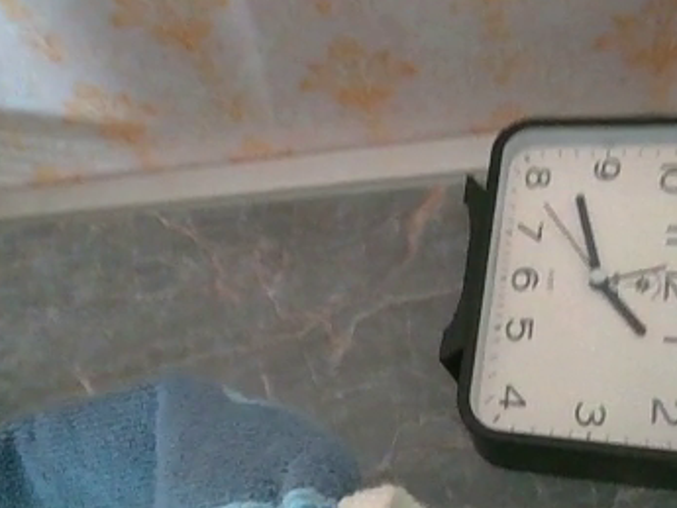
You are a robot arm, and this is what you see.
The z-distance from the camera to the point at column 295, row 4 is 35 centimeters.
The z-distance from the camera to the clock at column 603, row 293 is 30 centimeters.
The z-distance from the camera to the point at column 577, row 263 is 31 centimeters.
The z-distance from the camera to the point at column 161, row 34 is 37 centimeters.
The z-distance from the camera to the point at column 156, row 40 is 37 centimeters.
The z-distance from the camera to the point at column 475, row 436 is 29 centimeters.
